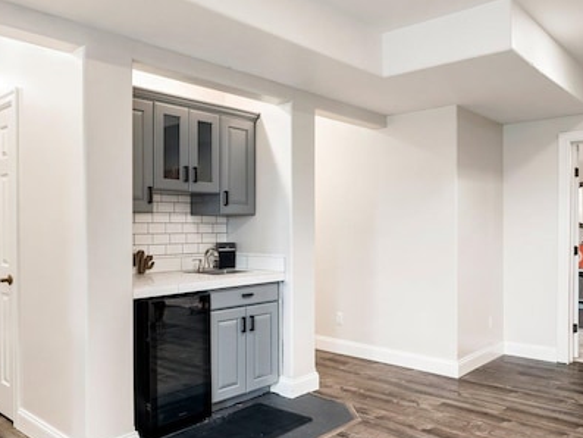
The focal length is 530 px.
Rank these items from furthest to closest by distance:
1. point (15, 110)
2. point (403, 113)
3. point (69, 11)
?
point (403, 113) > point (15, 110) > point (69, 11)

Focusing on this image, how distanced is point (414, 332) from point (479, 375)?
643 millimetres

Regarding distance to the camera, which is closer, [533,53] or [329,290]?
[533,53]

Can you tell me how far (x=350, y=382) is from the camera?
14.6ft

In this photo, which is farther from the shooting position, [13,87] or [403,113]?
[403,113]

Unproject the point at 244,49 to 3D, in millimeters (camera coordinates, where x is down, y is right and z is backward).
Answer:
(-1005, -283, -3163)

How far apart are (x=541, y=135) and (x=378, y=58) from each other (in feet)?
8.29

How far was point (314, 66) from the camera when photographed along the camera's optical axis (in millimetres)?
3513

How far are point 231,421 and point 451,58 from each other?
2763 mm

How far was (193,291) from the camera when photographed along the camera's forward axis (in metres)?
3.39

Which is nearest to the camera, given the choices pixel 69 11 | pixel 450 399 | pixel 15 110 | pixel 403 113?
pixel 69 11

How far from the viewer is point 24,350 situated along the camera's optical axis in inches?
129

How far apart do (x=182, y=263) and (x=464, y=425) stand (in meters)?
2.37

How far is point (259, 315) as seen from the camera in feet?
12.8

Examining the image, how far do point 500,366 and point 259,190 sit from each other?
2840 mm

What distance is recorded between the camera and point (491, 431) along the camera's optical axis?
11.4 feet

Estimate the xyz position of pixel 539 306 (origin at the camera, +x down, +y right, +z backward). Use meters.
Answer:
(0.86, 2.44, -5.38)

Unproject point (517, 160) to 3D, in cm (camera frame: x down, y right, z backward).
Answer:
(-58, 228, -554)

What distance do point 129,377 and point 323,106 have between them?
2575 millimetres

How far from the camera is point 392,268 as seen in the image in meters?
5.05

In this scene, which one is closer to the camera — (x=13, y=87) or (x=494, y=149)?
(x=13, y=87)

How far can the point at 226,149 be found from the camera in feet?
13.4

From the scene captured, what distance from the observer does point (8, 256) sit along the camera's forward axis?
11.3ft
